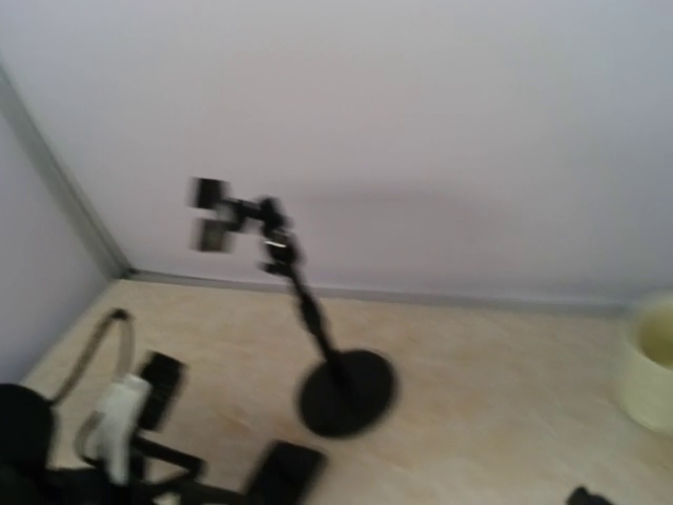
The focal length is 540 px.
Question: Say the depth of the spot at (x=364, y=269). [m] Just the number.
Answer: 0.714

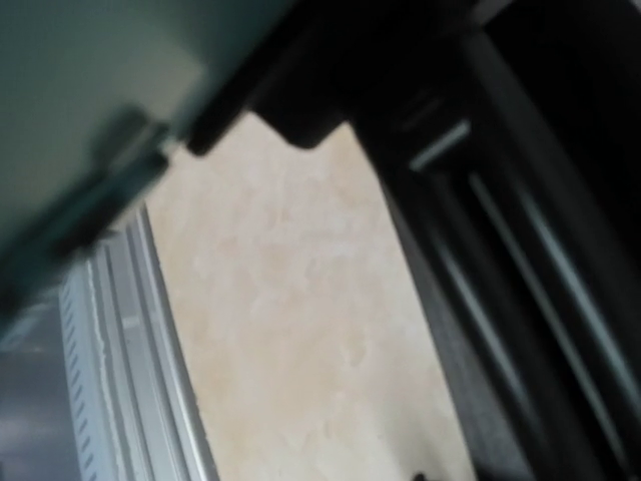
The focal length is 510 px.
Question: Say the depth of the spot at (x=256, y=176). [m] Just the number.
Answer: 0.182

